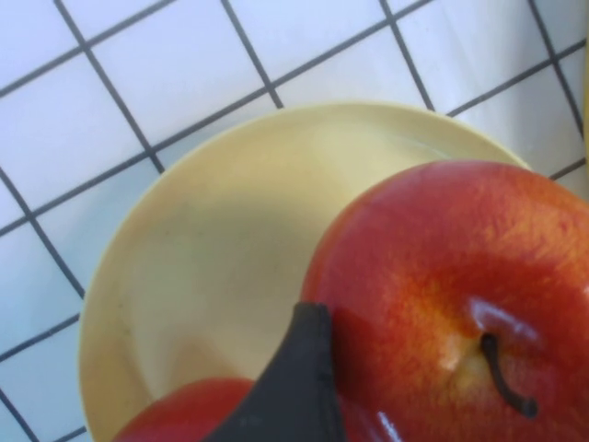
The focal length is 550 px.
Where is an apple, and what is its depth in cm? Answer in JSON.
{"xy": [448, 275], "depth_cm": 10.0}
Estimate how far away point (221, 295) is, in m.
0.226
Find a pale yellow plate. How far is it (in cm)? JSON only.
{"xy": [193, 294], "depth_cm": 22.5}
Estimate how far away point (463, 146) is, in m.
0.213
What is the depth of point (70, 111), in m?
0.215
